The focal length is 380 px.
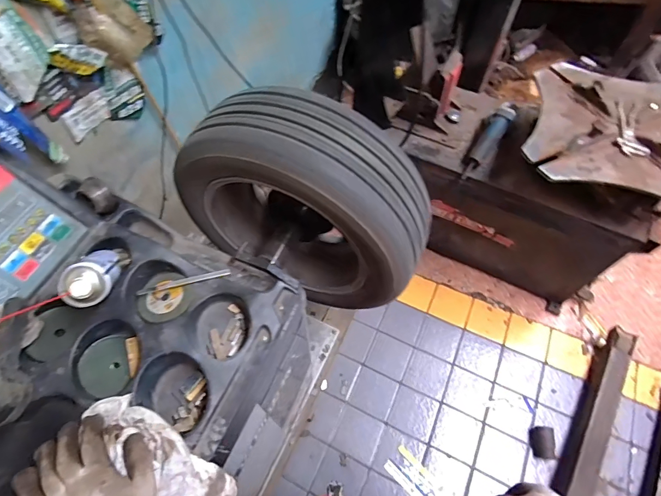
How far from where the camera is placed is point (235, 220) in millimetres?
1034

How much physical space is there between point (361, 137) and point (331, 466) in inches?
44.46

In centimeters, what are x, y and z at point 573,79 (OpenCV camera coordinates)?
(76.6, -53.3, 125.5)

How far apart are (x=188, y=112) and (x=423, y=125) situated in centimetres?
80.6

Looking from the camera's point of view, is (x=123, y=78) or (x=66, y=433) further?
(x=123, y=78)

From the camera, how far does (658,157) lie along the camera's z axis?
109.6 centimetres

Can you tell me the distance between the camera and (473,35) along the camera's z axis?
5.019 ft

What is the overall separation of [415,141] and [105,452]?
1.274 metres

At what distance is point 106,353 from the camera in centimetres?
61.3

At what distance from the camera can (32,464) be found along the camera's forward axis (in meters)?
0.481

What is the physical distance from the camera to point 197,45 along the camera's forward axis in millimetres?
1099

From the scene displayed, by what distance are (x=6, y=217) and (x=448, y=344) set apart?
144.5 cm

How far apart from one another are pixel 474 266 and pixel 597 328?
1.675ft

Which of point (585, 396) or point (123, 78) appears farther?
point (585, 396)

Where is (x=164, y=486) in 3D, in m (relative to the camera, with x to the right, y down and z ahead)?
(-0.225, 0.322, 0.510)

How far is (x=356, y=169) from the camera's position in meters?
0.697

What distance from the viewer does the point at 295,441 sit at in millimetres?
1330

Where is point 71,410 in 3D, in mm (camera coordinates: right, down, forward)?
(-382, 239, 549)

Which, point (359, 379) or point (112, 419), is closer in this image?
point (112, 419)

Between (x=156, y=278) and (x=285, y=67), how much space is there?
1792mm

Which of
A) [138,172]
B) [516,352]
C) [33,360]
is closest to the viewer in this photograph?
[33,360]

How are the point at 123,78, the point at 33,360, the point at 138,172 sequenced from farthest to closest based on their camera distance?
1. the point at 138,172
2. the point at 123,78
3. the point at 33,360

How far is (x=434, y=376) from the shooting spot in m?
1.483
